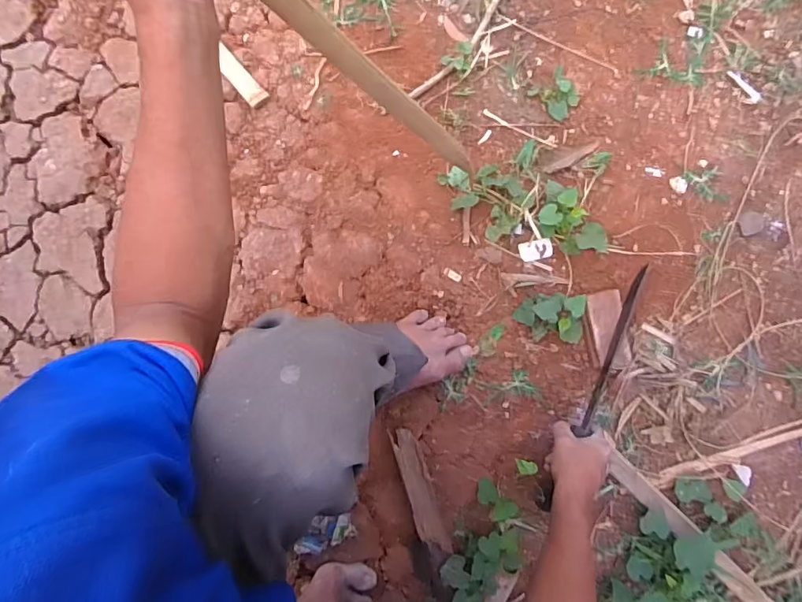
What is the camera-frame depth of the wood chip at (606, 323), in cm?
75.4
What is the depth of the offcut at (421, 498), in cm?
77.3
